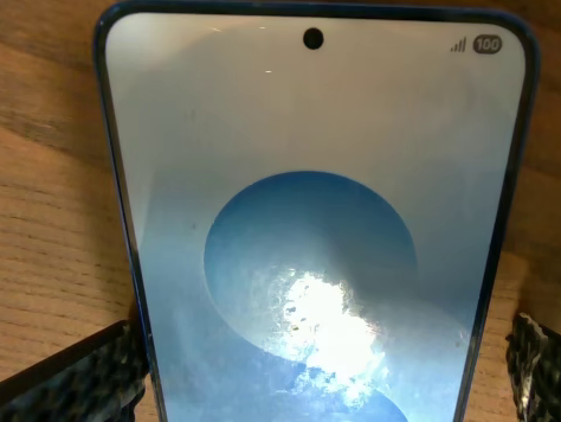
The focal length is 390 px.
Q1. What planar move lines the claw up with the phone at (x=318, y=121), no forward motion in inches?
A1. 0.0 inches to the left, 2.2 inches up

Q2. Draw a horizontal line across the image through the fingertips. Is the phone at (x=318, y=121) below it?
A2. no

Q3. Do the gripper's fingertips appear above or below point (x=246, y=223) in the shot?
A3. below

